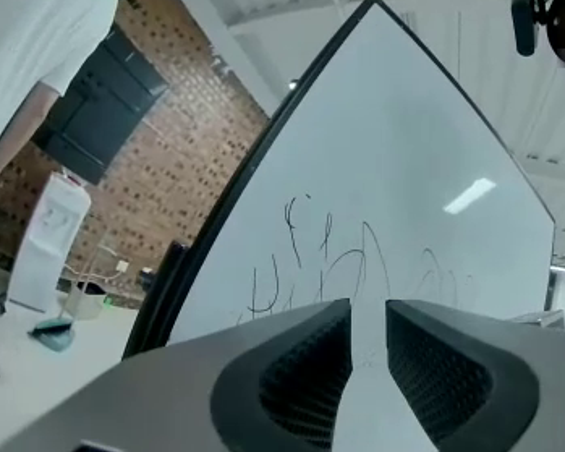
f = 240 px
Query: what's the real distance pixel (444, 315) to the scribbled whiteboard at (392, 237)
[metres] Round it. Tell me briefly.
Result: I'd say 0.31 m.
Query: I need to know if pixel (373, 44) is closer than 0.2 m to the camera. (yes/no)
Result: No
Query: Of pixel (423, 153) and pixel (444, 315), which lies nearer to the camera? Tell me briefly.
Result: Pixel (444, 315), by the look of it.
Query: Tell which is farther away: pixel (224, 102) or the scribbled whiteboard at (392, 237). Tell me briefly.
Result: The farther one is pixel (224, 102).
